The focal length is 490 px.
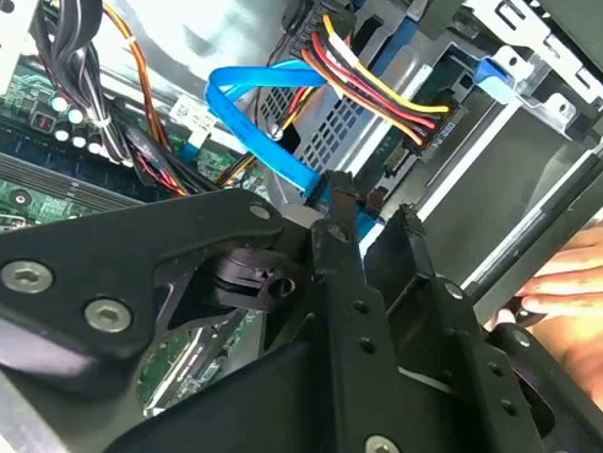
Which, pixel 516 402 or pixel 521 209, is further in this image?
pixel 521 209

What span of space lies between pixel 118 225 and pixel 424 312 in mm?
69

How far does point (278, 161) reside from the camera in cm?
15.1

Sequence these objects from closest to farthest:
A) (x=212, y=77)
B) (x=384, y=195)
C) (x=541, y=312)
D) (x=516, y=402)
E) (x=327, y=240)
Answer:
(x=516, y=402) < (x=327, y=240) < (x=212, y=77) < (x=384, y=195) < (x=541, y=312)

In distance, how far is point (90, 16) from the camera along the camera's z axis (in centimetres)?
16.6

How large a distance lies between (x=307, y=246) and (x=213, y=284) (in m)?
0.02

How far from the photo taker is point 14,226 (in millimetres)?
313

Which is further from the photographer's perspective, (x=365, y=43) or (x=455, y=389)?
(x=365, y=43)

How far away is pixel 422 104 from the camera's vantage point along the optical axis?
0.19 meters

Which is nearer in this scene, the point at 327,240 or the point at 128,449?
the point at 128,449

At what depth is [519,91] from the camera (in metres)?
0.19

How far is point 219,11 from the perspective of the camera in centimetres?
28.8

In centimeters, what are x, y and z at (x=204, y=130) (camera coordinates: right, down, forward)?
(-5.2, -5.1, 26.8)

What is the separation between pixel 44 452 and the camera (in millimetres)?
64

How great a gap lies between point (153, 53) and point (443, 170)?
7.41 inches

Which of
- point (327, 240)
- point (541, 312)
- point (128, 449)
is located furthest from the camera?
point (541, 312)

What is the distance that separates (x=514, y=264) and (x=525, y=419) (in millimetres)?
152

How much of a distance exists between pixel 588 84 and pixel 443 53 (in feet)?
0.18

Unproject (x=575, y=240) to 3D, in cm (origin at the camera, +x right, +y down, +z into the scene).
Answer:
(27.3, 1.3, 46.7)

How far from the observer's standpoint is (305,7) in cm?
26.5

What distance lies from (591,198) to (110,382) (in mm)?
206

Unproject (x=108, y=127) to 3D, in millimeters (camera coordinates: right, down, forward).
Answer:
(-88, -45, 228)

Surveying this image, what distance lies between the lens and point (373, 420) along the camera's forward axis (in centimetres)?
6.5
